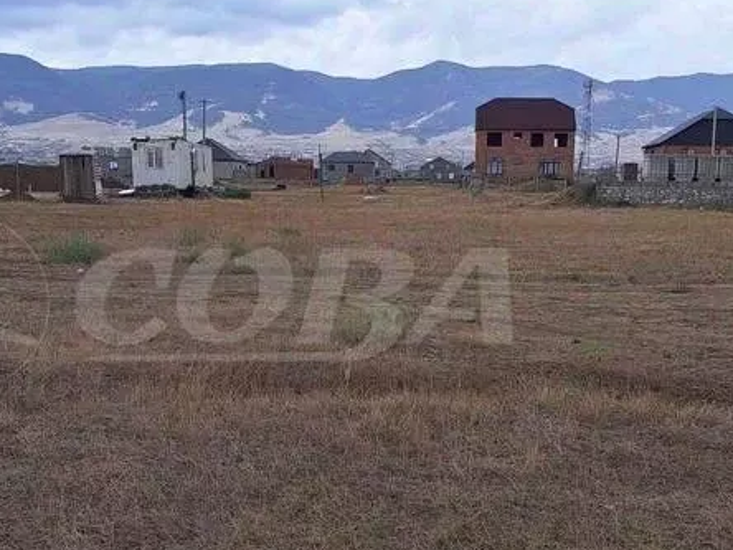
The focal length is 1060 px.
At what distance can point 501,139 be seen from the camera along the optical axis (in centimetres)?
7249

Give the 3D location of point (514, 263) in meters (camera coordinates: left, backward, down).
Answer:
(-2.43, -17.38, -0.18)

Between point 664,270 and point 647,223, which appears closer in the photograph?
point 664,270

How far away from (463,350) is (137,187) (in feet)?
131

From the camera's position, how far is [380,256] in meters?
17.5

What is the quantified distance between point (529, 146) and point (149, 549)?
6901 cm

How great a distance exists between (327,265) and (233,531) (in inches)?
458

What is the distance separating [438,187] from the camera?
69.2 meters

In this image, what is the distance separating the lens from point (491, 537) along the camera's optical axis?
15.5 ft

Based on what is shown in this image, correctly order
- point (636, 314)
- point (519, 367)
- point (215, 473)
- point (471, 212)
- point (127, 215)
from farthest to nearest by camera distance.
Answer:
point (471, 212), point (127, 215), point (636, 314), point (519, 367), point (215, 473)

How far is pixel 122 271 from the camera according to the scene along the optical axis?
603 inches

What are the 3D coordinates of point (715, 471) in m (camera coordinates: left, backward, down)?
(-1.93, -5.78, 1.09)

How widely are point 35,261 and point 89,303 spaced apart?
15.4ft

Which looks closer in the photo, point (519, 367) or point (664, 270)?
point (519, 367)

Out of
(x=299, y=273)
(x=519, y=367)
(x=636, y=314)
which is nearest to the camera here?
(x=519, y=367)

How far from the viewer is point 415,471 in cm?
570

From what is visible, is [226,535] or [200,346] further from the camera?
[200,346]

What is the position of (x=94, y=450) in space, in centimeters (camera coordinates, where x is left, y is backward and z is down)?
(157, -605, 101)

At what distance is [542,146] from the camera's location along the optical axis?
235ft

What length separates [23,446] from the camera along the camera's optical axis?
6.12 m

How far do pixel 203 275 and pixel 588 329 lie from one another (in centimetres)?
605

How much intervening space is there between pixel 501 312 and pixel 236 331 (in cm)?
329

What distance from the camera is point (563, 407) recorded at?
711 cm
